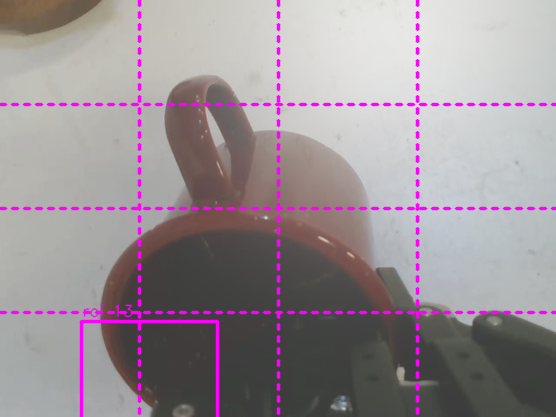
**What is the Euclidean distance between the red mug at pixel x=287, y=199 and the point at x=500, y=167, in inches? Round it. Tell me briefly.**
I'd say 7 in.

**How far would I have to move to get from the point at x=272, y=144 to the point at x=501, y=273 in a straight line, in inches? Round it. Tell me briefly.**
Estimated: 6 in.

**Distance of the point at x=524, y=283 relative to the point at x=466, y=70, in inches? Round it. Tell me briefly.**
My estimate is 4 in.

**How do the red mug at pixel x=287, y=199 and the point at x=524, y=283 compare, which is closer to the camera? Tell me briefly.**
I'd say the red mug at pixel x=287, y=199.

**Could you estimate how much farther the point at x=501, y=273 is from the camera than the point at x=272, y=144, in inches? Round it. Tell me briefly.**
3 in, approximately.

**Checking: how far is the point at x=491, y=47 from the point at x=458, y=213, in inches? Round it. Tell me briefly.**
It comes to 4 in.

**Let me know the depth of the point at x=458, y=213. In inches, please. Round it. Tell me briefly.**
Looks like 10 in.

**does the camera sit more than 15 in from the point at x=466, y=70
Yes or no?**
No.

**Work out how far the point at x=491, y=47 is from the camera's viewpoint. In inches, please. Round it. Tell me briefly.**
About 11 in from the camera.

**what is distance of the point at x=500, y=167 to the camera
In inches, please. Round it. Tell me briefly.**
11 in or so.

